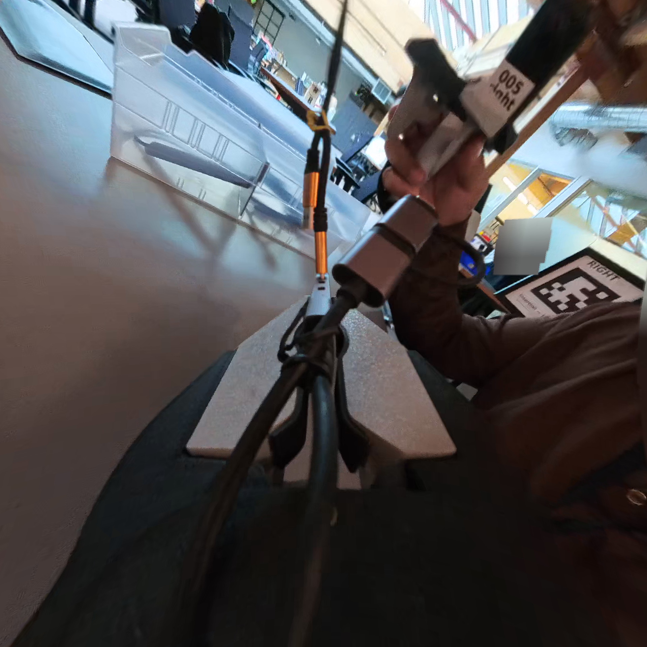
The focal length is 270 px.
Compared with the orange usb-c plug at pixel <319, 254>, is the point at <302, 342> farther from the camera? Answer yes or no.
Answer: no
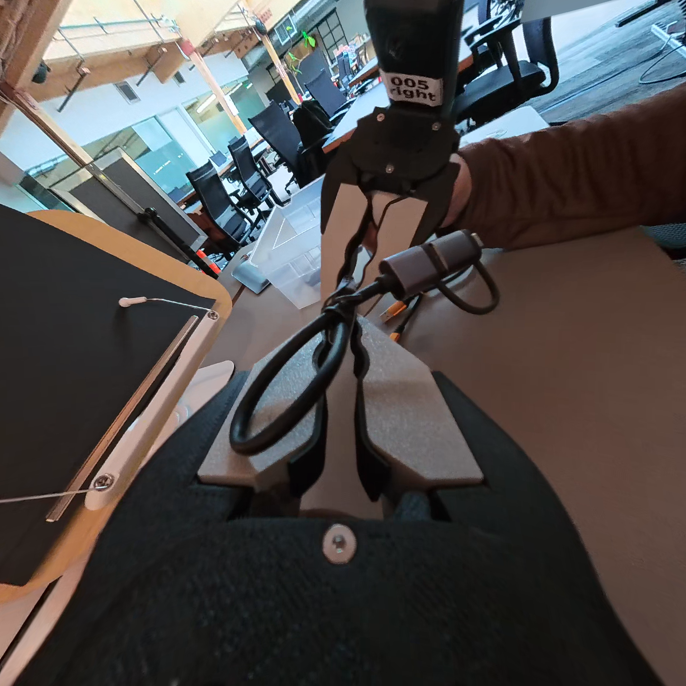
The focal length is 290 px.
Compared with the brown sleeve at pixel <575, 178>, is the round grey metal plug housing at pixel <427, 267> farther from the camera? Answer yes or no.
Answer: no
